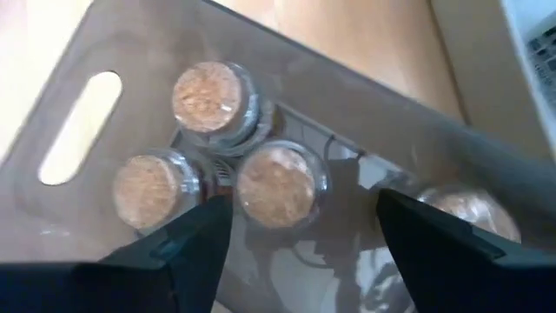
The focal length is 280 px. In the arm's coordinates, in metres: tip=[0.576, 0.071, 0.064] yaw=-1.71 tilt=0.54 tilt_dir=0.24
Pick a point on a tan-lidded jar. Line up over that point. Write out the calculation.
Tan-lidded jar: pixel (282, 182)
Where the gripper would land: (304, 204)
Gap right in the picture ~ -0.007 m
Gap up in the picture ~ 0.008 m
Picture right, in the arm's axes = (cos(yaw), sin(yaw)) = (cos(-1.71), sin(-1.71)) = (-0.139, -0.990)
Picture up, in the arm's axes = (-sin(yaw), cos(yaw)) = (0.990, -0.139)
Move = gap right * picture right + gap up * picture up = -0.007 * (-0.139, -0.990) + 0.008 * (0.990, -0.139) = (0.009, 0.006) m
New position = tip + move = (0.576, 0.071) + (0.009, 0.006) = (0.585, 0.077) m
Length of the move = sqrt(0.009**2 + 0.006**2) = 0.011 m
Already lined up (within 0.02 m)? 0.011 < 0.02, so yes
